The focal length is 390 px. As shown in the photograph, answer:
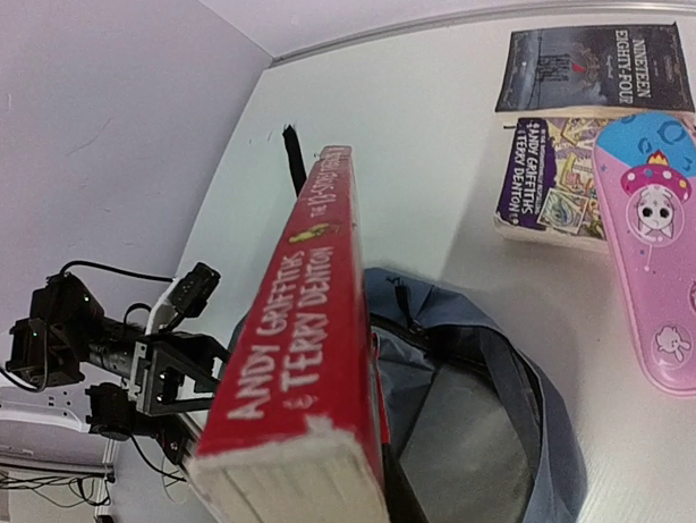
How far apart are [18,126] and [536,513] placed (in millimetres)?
856

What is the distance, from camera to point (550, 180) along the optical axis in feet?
1.06

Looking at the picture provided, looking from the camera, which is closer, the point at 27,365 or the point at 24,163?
the point at 27,365

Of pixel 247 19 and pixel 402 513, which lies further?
pixel 247 19

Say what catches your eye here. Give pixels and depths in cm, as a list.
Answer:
- pink pencil case [656,272]: 21.6 cm
- purple book [549,182]: 32.3 cm
- black strap [291,153]: 62.2 cm
- dark book [588,68]: 32.5 cm

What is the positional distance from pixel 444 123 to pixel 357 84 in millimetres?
199

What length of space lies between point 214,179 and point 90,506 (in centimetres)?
87.9

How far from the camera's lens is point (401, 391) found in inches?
12.90

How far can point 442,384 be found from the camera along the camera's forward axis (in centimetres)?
33.2

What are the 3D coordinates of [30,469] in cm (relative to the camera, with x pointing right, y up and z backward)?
(-68.2, -44.7, -56.0)

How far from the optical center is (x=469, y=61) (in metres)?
0.45

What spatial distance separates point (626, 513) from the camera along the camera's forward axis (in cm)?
21.3

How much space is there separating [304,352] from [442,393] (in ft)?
0.98

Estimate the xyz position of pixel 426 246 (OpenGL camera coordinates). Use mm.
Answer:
(85, 16, -415)

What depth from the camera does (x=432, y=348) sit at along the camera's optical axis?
0.33 metres

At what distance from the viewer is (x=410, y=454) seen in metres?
0.33

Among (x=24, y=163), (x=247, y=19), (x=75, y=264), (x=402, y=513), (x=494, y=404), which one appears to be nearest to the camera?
(x=402, y=513)

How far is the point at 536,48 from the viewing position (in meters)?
0.38
